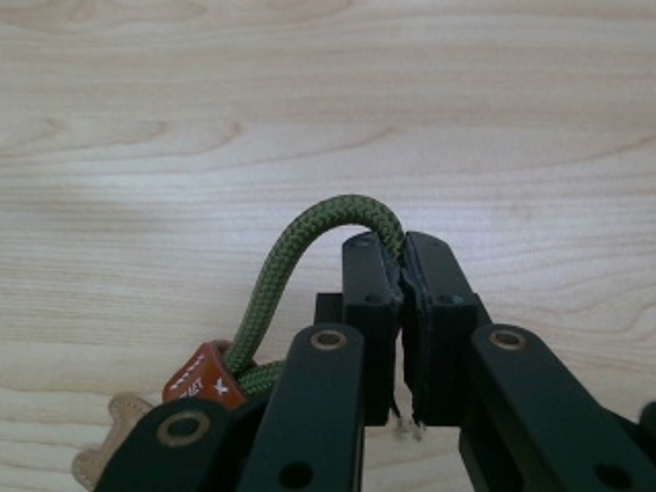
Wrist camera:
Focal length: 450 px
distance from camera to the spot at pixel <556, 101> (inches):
7.2
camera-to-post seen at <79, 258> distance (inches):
not in the image
